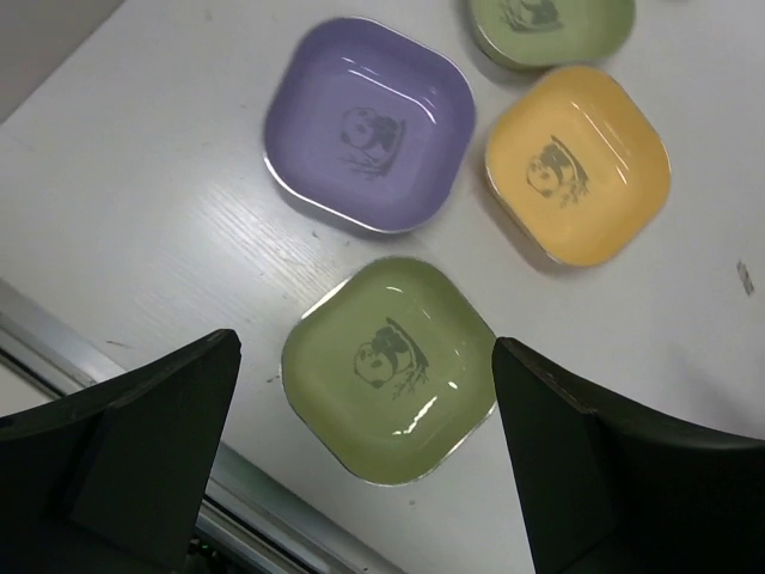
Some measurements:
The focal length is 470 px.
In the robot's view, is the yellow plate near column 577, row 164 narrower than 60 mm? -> nope
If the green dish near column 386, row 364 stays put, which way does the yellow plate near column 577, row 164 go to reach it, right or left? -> left
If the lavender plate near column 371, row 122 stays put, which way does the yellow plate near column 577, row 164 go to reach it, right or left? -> left
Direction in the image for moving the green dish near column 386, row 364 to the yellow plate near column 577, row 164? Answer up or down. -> up
